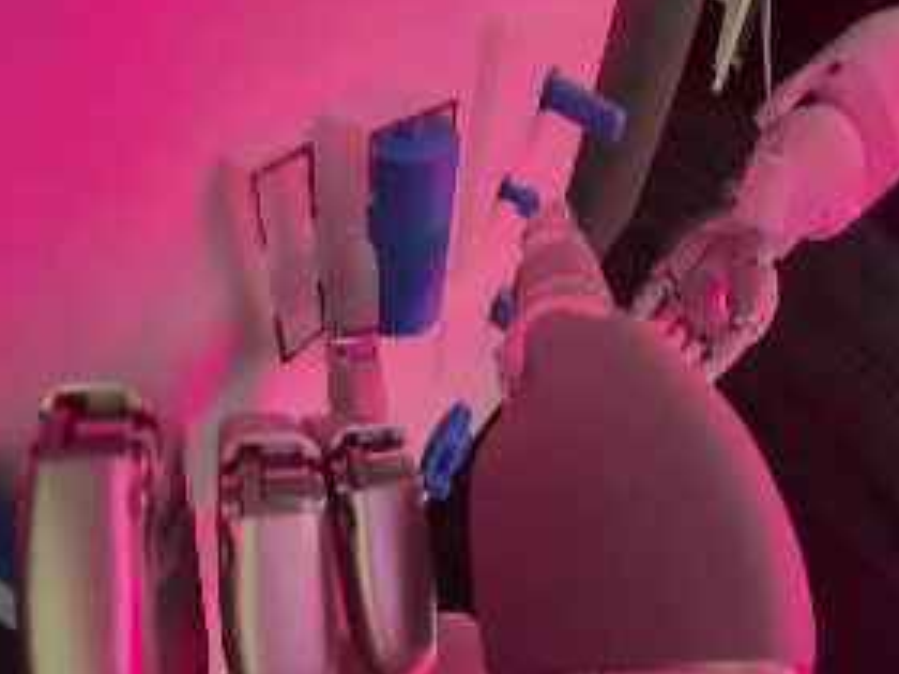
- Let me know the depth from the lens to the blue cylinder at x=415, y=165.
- 0.115 meters.
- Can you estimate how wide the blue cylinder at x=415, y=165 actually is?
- 0.025 meters.
